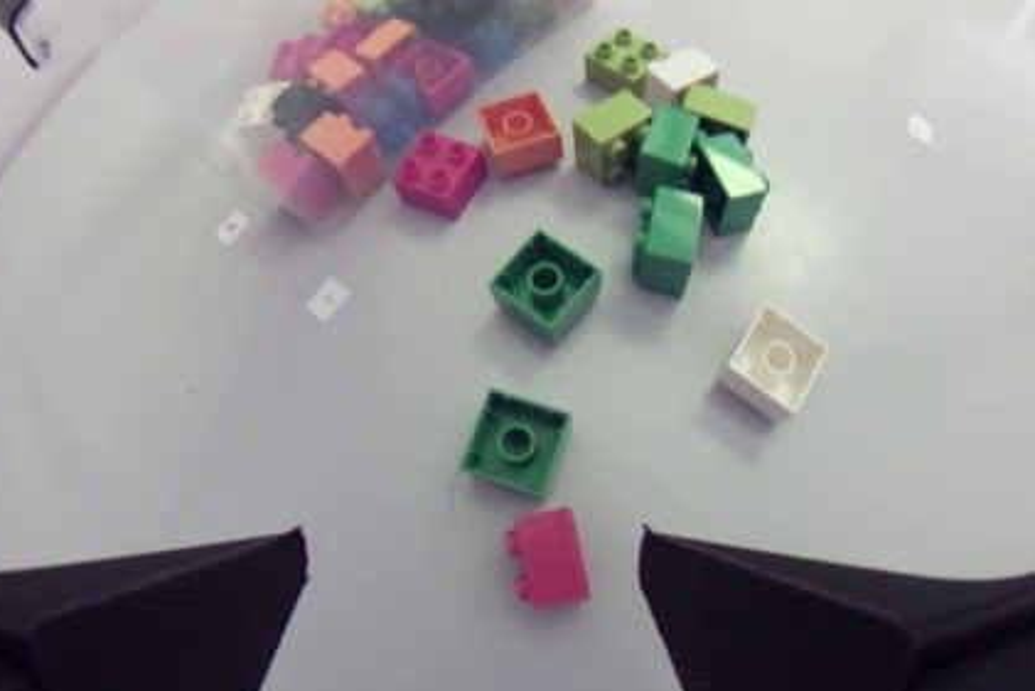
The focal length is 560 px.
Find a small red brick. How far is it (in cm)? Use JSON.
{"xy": [547, 554], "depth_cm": 17.5}
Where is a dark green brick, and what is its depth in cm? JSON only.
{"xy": [515, 443], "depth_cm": 20.6}
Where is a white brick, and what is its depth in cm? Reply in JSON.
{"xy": [773, 362], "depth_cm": 18.5}
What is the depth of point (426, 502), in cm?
21.9
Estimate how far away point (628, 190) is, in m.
0.23
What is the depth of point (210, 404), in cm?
25.1
